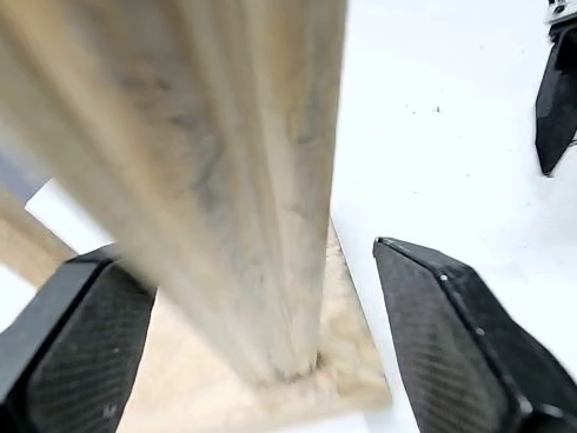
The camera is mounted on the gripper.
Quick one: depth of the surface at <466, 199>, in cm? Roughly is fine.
24
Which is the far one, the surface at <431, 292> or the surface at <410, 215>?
surface at <410, 215>
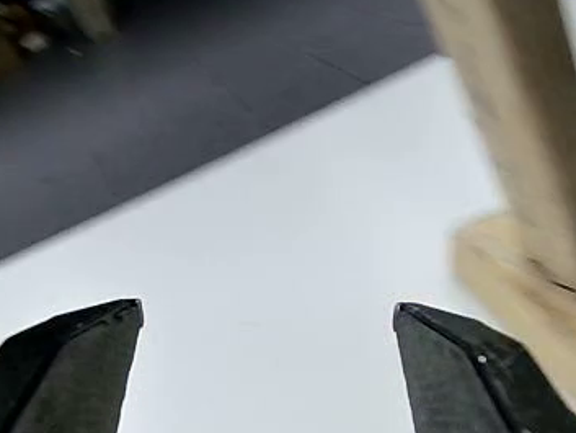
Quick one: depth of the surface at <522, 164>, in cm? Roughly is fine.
16
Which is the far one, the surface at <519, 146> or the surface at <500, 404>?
surface at <519, 146>
